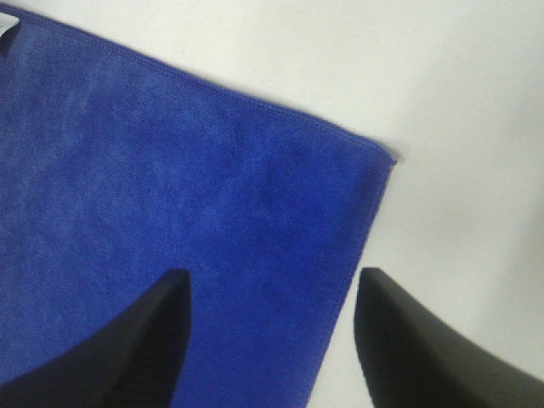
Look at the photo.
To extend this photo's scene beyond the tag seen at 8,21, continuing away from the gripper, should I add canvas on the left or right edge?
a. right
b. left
b
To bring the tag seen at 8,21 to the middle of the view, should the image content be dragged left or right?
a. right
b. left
a
